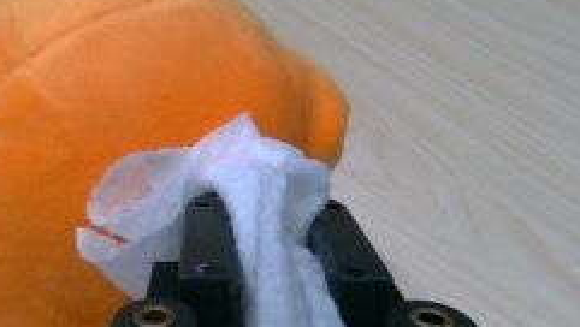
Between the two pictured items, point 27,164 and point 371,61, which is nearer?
point 27,164

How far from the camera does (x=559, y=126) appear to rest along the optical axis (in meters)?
0.244

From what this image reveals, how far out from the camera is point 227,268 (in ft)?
0.247

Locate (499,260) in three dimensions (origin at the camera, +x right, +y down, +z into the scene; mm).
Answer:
(72, 34, 194)

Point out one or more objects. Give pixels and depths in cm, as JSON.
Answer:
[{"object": "white wipe", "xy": [265, 268], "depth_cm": 8.3}]

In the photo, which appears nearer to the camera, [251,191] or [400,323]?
[400,323]

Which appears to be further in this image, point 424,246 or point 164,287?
point 424,246

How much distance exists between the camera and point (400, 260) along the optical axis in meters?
0.190

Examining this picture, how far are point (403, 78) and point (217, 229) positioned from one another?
0.630ft

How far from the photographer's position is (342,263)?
8.2cm

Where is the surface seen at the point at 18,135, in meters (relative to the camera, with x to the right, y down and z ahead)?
(-0.057, -0.006, 0.102)

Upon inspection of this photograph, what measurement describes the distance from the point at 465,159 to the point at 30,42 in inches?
6.95

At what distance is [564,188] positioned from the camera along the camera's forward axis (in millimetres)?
220

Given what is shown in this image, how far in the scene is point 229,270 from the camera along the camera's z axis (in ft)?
0.246

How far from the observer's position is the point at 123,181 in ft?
0.301

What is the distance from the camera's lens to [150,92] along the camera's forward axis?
0.378 ft

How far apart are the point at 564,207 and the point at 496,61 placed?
0.090m
